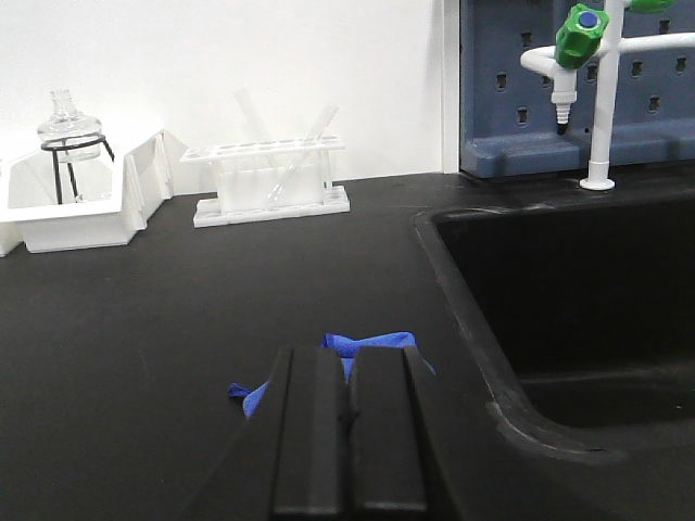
[request] How far from the camera would you say the spot at pixel (116, 447) is?
[reply] ~36.0 centimeters
[request] Please report the distance between the lens and the blue pegboard at (522, 86).
[reply] ~82.3 centimeters
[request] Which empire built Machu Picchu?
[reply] The Inca Empire built Machu Picchu.
[request] Does the spot at pixel (391, 471) lie beyond 4 centimeters of the camera? (Y/N)
[reply] Y
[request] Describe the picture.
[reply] A dark gripper reaches toward a soft blue item on a black lab-style bench beside a sink, with white holders and a blue panel behind.
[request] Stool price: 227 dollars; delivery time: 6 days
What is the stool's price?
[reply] 227 dollars
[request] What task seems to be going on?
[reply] Picking up a blue item
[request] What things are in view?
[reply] A black bench with a sink, a white tap with green handles, a white rack, a white tray, a glass vessel on a stand, a blue panel, a soft blue item and a dark gripper.
